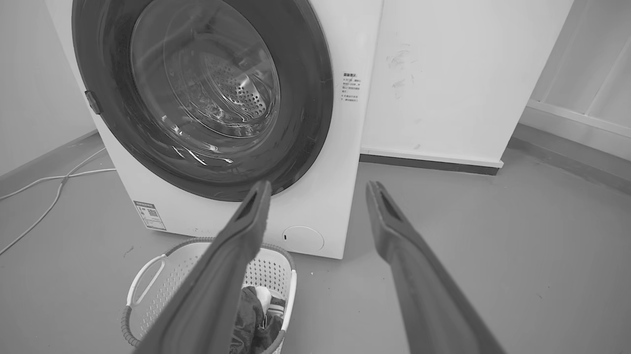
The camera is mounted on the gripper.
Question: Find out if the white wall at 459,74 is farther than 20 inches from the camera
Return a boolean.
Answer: True

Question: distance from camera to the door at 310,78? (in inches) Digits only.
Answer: 15.1

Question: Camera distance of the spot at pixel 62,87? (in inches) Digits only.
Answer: 41.6

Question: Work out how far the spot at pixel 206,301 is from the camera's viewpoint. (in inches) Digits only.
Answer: 2.5

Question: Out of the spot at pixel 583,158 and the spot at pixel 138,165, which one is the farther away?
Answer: spot at pixel 583,158

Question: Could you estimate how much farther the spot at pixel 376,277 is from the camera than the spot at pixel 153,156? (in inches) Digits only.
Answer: 5.4

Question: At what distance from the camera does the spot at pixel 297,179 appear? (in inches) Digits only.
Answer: 19.4

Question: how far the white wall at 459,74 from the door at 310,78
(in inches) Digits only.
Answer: 30.9

